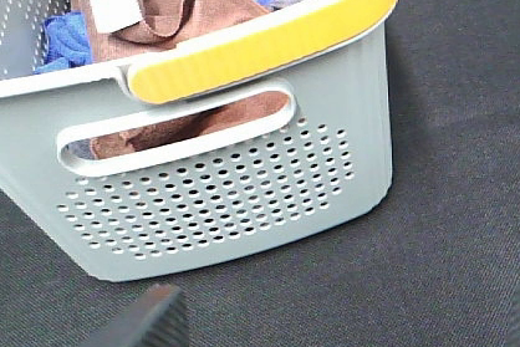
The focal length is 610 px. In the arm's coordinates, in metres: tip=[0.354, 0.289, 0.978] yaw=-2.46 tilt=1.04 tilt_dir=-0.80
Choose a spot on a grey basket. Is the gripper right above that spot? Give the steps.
Grey basket: at (224, 187)
Going straight down, the gripper lands: below the picture
Gap right in the picture ≈ -0.092 m
Gap up in the picture ≈ 0.161 m
Picture right, in the arm's axes = (cos(yaw), sin(yaw)) = (cos(-2.46), sin(-2.46)) = (-0.777, -0.630)
Picture up, in the arm's axes = (-sin(yaw), cos(yaw)) = (0.630, -0.777)
Move = gap right × picture right + gap up × picture up = -0.092 × (-0.777, -0.630) + 0.161 × (0.630, -0.777) = (0.173, -0.067) m
Goal = tip + move = (0.354, 0.289) + (0.173, -0.067) = (0.527, 0.222) m
Length of the move = √(0.173² + (-0.067)²) = 0.186 m
Lined up (within 0.02 m)? 0.186 ≥ 0.02, so no
